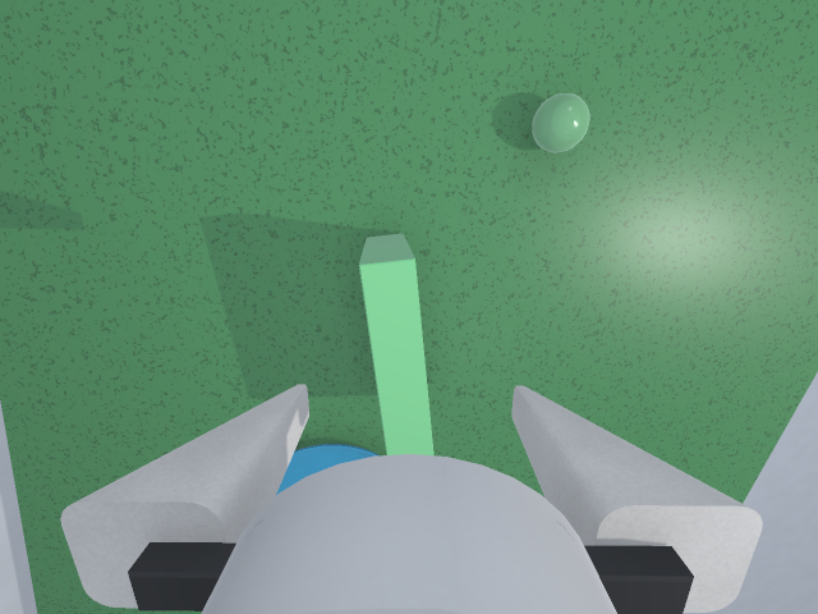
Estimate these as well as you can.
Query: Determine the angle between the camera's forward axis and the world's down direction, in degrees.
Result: 19
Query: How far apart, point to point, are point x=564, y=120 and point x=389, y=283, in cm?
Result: 18.9
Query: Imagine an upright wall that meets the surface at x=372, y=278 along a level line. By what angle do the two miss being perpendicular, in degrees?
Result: 0
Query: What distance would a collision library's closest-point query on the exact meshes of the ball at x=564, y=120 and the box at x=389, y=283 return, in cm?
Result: 13.3
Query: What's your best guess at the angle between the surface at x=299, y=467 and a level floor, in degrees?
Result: 0
